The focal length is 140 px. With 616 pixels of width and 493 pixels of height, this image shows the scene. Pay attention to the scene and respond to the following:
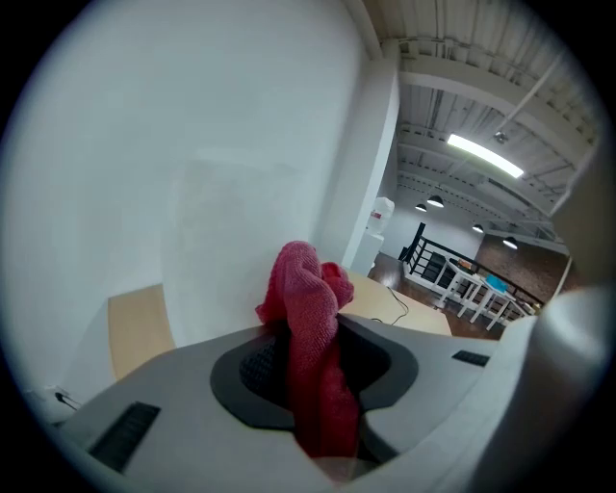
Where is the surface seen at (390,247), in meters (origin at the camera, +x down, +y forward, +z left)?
(0.220, 5.197, -3.113)

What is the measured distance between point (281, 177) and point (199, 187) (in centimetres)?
37.6

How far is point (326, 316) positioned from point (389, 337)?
39 mm

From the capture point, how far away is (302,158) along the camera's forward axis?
0.718 m

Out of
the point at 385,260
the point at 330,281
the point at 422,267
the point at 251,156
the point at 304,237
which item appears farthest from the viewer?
the point at 385,260

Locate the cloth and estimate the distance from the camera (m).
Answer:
(313, 328), 0.083 m

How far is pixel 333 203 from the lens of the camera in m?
1.172

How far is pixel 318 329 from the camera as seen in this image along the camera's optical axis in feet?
0.271

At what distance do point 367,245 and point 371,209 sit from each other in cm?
48.4

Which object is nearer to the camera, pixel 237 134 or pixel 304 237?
pixel 237 134

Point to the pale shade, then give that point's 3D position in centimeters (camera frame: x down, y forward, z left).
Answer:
(232, 242), at (-0.1, 58.2, 33.3)

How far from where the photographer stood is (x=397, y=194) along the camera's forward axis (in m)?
4.826

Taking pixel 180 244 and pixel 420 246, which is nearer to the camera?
pixel 180 244

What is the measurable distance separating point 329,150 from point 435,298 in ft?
11.009

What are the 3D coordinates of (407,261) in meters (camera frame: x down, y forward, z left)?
(0.559, 3.751, -2.849)

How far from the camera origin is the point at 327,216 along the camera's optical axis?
1.214 m

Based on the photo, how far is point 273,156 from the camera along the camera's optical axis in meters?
0.575

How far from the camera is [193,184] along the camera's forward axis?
14.72 inches

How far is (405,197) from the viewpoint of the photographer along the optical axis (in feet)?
15.520
